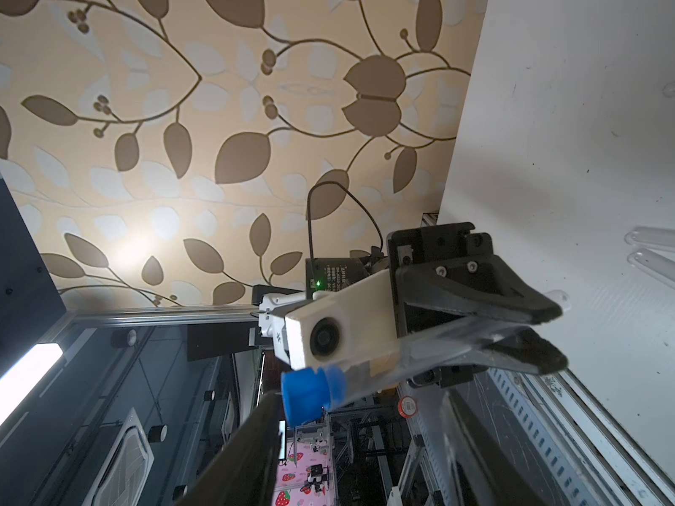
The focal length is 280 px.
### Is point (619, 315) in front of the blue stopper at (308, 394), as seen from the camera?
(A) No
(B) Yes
A

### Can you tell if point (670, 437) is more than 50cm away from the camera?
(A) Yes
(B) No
B

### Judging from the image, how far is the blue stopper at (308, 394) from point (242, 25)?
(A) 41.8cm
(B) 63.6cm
B

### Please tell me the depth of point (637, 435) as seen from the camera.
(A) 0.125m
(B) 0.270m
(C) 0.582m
B

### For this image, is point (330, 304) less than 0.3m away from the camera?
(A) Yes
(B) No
A

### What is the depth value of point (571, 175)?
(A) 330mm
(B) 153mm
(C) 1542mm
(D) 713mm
A

